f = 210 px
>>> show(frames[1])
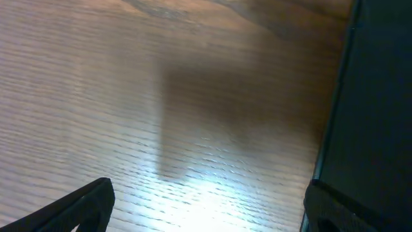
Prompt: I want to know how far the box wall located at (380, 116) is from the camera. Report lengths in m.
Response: 0.133 m

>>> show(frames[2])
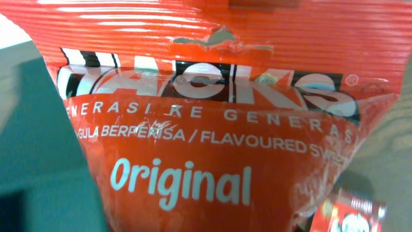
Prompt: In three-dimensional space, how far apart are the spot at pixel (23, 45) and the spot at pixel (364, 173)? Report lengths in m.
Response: 0.665 m

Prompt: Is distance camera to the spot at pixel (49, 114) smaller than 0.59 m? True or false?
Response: true

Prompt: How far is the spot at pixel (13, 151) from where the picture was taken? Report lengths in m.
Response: 0.388 m

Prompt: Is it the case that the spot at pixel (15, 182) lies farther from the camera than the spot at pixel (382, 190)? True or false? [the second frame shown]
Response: true

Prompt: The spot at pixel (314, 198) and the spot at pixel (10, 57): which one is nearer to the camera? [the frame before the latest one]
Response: the spot at pixel (314, 198)

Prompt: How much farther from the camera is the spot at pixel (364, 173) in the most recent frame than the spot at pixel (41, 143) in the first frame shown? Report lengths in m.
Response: 0.162 m

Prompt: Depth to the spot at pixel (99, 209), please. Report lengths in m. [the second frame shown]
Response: 0.349 m

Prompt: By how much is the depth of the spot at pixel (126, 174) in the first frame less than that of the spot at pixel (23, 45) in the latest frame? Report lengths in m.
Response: 0.282 m

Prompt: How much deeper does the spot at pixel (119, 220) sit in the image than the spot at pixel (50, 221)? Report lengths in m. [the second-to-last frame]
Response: 0.086 m

